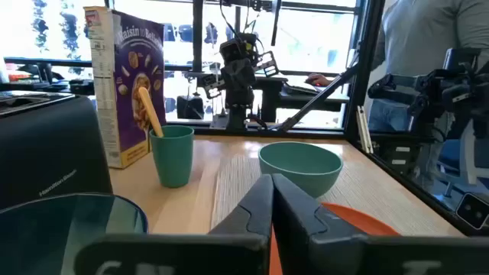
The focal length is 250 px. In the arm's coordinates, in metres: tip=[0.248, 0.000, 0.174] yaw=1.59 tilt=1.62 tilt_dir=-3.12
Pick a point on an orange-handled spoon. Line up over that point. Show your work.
Orange-handled spoon: pixel (153, 117)
Spot straight below the gripper: below the image
Offset right in the image ≈ -0.179 m
Offset up in the image ≈ 0.346 m
Image right, in the arm's axes = (cos(yaw), sin(yaw)) = (cos(1.59), sin(1.59)) = (-0.019, 1.000)
Image up, in the arm's axes = (-sin(yaw), cos(yaw)) = (-1.000, -0.019)
Move = offset right · image right + offset up · image up = -0.179 · (-0.019, 1.000) + 0.346 · (-1.000, -0.019) = (-0.343, -0.186) m
Goal = tip + move = (0.248, 0.000) + (-0.343, -0.186) = (-0.095, -0.186) m
Length of the move = √((-0.343)² + (-0.186)²) = 0.390 m
Lined up before the move (within 0.02 m)? 0.390 ≥ 0.02, so no
